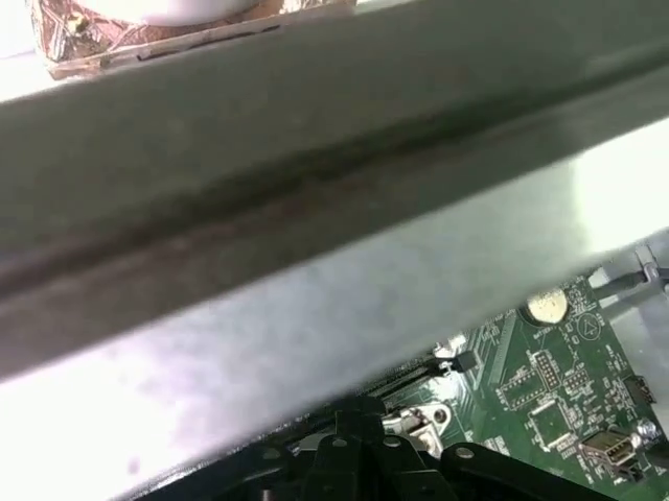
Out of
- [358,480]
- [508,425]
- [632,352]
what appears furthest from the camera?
[632,352]

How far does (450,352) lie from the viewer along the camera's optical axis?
16.6 cm

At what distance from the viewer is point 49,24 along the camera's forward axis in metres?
0.192

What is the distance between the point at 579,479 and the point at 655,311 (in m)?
0.102

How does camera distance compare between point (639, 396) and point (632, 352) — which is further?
point (632, 352)

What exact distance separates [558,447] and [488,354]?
0.167ft

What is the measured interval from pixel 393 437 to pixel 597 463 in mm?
130

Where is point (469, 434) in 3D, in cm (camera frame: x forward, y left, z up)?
(17.4, -5.8, -7.6)

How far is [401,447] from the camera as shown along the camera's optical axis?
0.350ft

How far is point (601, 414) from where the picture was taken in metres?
0.187

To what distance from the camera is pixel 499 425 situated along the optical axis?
17.7 cm

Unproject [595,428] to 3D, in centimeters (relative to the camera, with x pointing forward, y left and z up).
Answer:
(18.5, -11.9, -7.8)

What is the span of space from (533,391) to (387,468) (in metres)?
0.117

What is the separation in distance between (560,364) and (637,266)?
8.4 centimetres

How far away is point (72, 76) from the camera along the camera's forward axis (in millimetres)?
197

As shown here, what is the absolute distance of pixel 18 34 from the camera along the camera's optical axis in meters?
0.198

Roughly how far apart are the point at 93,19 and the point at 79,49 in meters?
0.017

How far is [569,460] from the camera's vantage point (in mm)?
180

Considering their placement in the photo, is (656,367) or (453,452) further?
(656,367)

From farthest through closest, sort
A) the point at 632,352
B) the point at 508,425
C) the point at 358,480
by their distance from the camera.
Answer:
the point at 632,352, the point at 508,425, the point at 358,480

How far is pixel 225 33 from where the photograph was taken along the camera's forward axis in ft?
0.690

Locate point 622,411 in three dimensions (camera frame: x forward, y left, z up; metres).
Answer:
(0.189, -0.134, -0.072)

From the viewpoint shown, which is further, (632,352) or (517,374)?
(632,352)
